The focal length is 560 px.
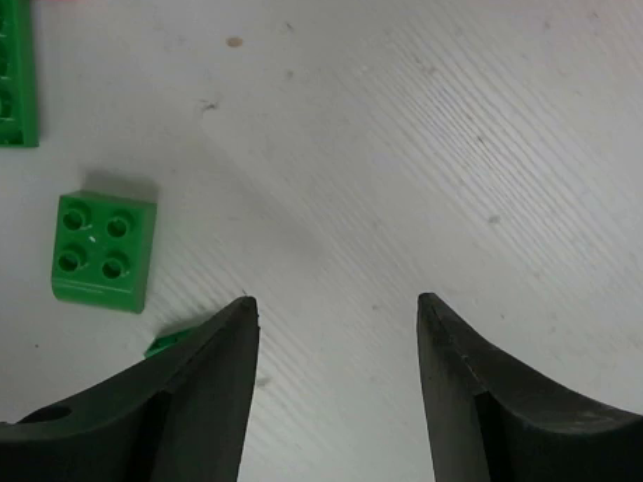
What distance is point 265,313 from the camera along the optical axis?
24.3cm

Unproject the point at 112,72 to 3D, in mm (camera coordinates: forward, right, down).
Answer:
(221, -82, -66)

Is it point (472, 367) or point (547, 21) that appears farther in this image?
point (547, 21)

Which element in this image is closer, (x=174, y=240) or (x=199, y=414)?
(x=199, y=414)

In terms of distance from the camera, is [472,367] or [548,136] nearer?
[472,367]

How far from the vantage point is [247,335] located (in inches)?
5.34

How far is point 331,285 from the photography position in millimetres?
240

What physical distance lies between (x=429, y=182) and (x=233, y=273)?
9.2 cm

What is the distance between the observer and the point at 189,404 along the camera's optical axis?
0.089m

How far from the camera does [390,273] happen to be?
24.0cm

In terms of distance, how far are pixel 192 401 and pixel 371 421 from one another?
0.584 ft

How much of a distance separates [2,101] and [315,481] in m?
0.207

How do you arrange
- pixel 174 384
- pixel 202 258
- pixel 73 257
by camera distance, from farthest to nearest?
1. pixel 202 258
2. pixel 73 257
3. pixel 174 384

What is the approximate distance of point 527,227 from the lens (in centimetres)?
23.7

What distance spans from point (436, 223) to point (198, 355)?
0.154 m

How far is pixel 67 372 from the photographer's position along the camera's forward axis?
24.6cm

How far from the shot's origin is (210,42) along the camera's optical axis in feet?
0.720

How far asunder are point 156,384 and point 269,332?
156mm

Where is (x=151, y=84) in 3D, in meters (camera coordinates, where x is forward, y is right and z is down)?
(0.222, -0.067, -0.062)

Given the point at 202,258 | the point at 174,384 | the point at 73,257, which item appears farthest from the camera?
the point at 202,258

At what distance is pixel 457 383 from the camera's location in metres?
0.088

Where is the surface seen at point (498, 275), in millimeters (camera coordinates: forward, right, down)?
(241, 78, 15)

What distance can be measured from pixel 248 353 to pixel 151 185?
11.7 centimetres
